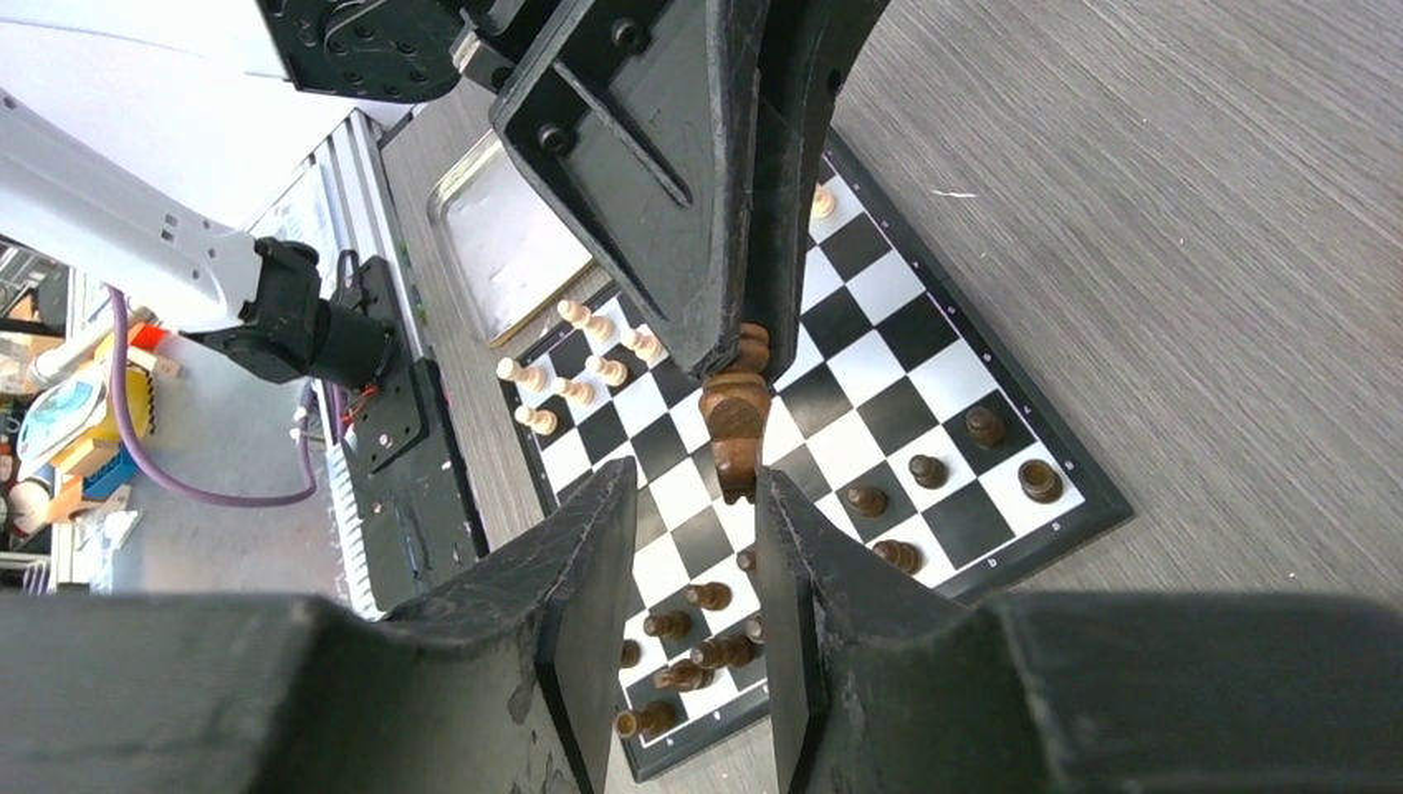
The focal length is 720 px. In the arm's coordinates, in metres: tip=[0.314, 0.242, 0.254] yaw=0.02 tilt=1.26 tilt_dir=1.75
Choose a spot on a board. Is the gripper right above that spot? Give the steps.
Board: at (904, 363)
Where the gripper would land: (703, 486)
Offset right in the image ~ 0.004 m
Offset up in the image ~ 0.107 m
Image right, in the arm's axes = (cos(yaw), sin(yaw)) = (cos(0.02), sin(0.02)) = (1.000, 0.020)
Image up, in the arm's axes = (-sin(yaw), cos(yaw)) = (-0.020, 1.000)
Move = offset right * image right + offset up * image up = 0.004 * (1.000, 0.020) + 0.107 * (-0.020, 1.000) = (0.002, 0.107) m
Target = tip + move = (0.314, 0.242) + (0.002, 0.107) = (0.316, 0.349) m
Length of the move = sqrt(0.002**2 + 0.107**2) = 0.107 m
Lined up (within 0.02 m)? 0.107 >= 0.02, so no
